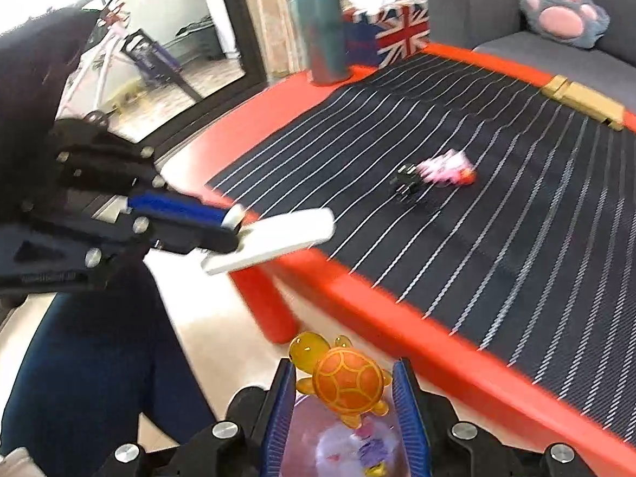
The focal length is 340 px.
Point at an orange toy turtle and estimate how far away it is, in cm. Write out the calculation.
Location: (348, 381)
Endpoints: (322, 401), (358, 350)
Size in pixels = sqrt((358 - 322)**2 + (401 - 350)**2) = 62 px
True size ~ 2.3 cm
Depth = focal length * true size / size in pixels = 340 * 2.3 / 62 = 12.6 cm
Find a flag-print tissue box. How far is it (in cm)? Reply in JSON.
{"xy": [388, 36], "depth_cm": 39.8}
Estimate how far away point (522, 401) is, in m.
0.165
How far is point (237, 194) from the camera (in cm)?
30.0
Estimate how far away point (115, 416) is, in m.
0.292
